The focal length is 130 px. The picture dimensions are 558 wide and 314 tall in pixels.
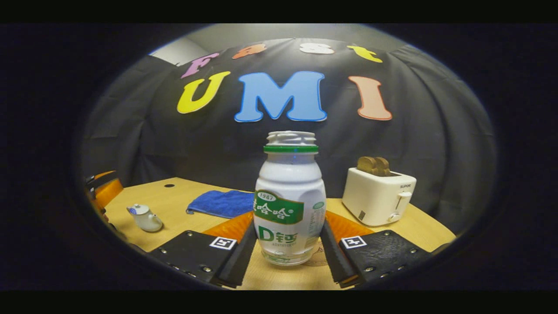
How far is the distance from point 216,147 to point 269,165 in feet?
1.659

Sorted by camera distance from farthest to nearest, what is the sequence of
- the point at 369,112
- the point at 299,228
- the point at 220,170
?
the point at 220,170 > the point at 369,112 > the point at 299,228

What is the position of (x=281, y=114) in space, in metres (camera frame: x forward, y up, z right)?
(0.438, 0.215, 0.009)

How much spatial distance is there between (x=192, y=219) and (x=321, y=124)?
1.769ft

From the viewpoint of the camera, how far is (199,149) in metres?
0.539

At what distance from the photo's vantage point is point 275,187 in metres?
0.088

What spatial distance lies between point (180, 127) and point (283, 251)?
792 mm

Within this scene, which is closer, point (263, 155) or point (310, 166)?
point (310, 166)

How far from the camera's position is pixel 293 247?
96mm

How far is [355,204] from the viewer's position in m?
0.318

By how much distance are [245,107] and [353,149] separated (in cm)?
44.7

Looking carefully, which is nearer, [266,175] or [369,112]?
[266,175]

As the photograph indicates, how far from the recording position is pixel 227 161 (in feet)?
1.706

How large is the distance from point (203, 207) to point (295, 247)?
337 millimetres

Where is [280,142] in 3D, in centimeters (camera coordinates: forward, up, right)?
(9.2, 2.0, 0.1)

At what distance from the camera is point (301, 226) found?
0.299ft

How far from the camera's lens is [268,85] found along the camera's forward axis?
41.7 cm

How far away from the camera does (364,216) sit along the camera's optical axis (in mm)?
259

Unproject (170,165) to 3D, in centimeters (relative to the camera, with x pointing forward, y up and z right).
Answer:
(61.9, 1.7, -71.0)

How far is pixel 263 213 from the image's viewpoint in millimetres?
95

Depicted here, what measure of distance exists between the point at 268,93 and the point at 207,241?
521mm

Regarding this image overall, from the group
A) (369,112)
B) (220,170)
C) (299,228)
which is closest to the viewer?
(299,228)
